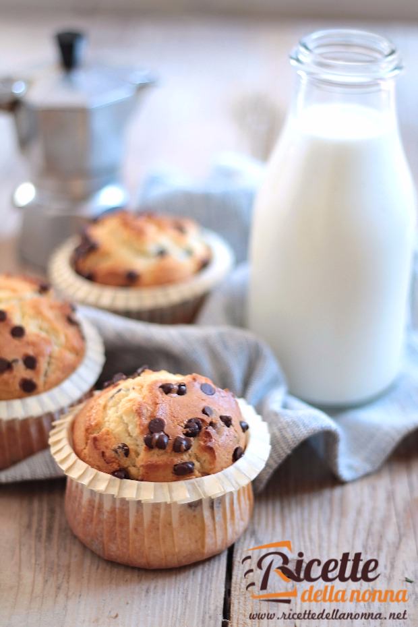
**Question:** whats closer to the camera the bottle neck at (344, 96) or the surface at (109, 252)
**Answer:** It's the bottle neck at (344, 96).

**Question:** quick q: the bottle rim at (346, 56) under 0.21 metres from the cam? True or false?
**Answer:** false

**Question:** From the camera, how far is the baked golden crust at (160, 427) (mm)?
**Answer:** The depth is 442 millimetres.

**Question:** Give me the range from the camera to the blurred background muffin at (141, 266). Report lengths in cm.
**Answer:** Somewhere near 57.8 centimetres.

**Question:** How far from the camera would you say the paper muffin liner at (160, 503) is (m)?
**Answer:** 0.438 metres or so.

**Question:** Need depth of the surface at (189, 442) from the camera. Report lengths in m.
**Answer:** It's about 0.442 metres away.

